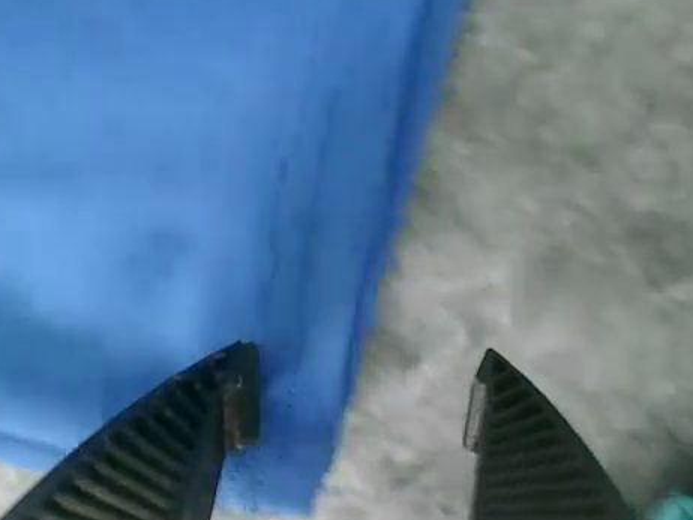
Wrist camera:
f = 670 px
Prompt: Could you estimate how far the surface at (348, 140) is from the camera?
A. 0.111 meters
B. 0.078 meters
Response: A

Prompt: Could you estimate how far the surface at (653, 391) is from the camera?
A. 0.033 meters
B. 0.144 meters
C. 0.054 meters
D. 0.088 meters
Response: B

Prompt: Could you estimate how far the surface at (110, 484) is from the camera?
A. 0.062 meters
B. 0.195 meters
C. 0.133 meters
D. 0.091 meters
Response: D

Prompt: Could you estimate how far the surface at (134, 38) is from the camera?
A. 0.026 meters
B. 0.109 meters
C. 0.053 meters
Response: B

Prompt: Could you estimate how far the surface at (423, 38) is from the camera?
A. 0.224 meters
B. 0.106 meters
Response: B

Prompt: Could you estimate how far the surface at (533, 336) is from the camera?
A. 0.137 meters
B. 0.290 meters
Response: A

